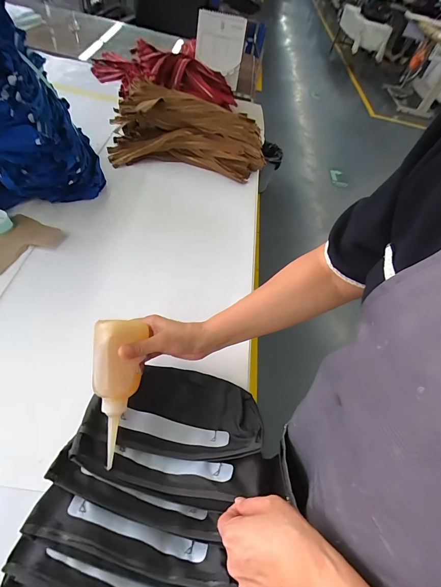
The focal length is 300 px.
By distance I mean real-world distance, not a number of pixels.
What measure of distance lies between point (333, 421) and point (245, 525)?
0.127 metres

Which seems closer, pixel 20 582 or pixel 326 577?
pixel 326 577

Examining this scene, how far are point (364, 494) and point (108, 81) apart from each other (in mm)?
1408

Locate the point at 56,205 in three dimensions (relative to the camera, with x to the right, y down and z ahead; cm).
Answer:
(-37.3, -20.0, 67.8)

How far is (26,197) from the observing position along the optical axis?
2.144ft

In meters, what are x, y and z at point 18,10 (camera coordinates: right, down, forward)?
(-0.972, -1.358, 1.429)

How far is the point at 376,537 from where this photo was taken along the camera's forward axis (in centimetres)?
21.0

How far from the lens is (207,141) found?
0.839 metres

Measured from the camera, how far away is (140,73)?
0.974 metres

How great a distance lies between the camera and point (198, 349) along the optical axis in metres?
0.410

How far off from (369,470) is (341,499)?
68 millimetres

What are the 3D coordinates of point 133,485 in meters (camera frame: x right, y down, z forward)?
(-0.104, 0.231, 0.357)

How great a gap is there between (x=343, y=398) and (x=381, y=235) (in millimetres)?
142

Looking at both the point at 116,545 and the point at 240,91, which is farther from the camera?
the point at 240,91

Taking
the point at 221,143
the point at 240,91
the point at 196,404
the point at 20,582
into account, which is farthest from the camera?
the point at 240,91

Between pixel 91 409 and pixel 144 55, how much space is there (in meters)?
1.072

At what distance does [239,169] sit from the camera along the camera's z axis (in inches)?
32.90

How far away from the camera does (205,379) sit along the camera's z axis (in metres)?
0.477

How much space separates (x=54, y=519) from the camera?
1.061 feet

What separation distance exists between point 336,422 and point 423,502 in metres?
0.097

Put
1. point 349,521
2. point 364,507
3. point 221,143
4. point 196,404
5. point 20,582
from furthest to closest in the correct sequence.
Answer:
point 221,143
point 196,404
point 20,582
point 349,521
point 364,507

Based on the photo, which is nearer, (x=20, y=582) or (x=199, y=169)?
(x=20, y=582)

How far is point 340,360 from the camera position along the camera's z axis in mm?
258
